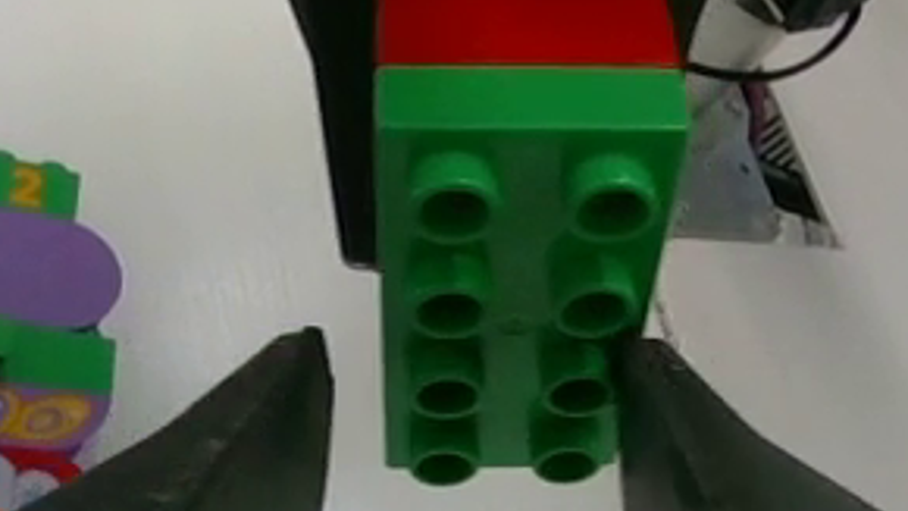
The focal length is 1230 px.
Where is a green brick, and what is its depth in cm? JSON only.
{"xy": [527, 180], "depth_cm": 12.6}
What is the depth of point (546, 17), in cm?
13.3
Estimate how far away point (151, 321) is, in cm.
41.3
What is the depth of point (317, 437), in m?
0.147
